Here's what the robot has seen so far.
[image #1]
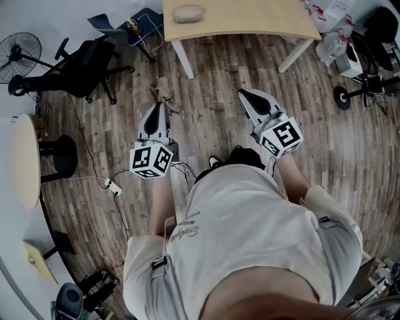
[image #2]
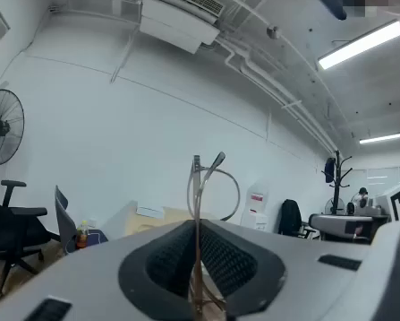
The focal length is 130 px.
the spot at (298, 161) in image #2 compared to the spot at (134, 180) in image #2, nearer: the spot at (134, 180) in image #2
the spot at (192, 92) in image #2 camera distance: 1.74 m
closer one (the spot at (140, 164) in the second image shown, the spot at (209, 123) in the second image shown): the spot at (140, 164) in the second image shown
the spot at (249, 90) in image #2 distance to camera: 2.20 m
